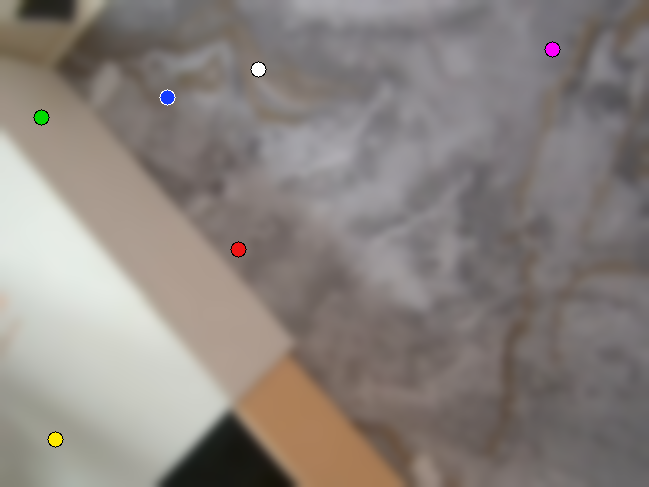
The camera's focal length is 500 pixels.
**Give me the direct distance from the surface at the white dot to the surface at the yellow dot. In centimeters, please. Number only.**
8.6

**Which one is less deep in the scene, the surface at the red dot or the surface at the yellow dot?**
surface at the yellow dot

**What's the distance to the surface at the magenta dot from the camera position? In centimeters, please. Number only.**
9.9

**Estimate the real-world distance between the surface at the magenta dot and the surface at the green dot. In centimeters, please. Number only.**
10.3

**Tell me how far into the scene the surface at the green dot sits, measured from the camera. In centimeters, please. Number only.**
10.4

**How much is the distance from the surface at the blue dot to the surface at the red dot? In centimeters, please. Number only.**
3.8

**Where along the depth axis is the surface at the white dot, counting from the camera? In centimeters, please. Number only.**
11.4

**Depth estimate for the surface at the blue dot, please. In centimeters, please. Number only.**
12.0

